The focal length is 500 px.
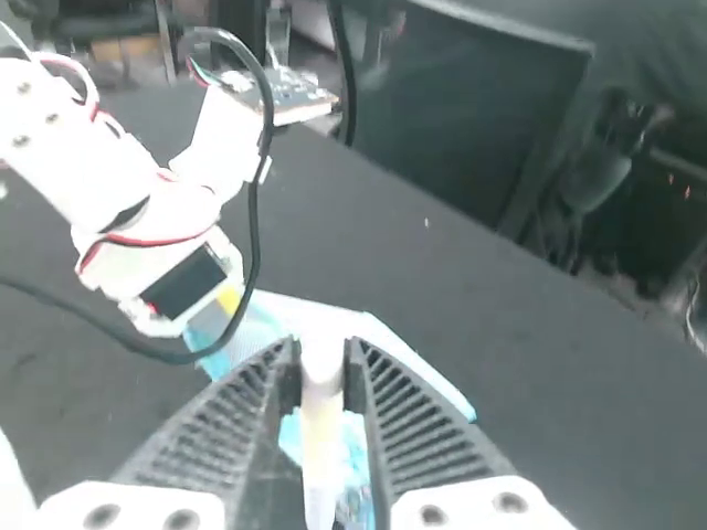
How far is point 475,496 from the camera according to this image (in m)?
0.076

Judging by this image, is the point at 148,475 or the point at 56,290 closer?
the point at 148,475

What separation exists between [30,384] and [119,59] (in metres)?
2.247

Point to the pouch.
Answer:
[435, 384]

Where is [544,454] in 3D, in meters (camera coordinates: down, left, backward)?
(0.141, -0.143, -0.366)

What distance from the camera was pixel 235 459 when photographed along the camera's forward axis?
3.38 inches

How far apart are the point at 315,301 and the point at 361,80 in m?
0.507

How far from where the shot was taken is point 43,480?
12.18 inches

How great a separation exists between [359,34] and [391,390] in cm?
76.7

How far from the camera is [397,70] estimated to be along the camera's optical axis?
2.529ft

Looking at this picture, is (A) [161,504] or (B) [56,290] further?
(B) [56,290]

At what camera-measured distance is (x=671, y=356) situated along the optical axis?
1.472ft

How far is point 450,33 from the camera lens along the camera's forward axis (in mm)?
683

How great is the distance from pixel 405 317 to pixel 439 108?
436mm

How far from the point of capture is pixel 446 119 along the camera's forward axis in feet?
2.523

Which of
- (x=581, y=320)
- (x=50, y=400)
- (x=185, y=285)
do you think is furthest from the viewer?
(x=581, y=320)

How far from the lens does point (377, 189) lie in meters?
0.582

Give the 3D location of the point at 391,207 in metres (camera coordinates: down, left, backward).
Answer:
(-0.060, -0.049, -0.560)
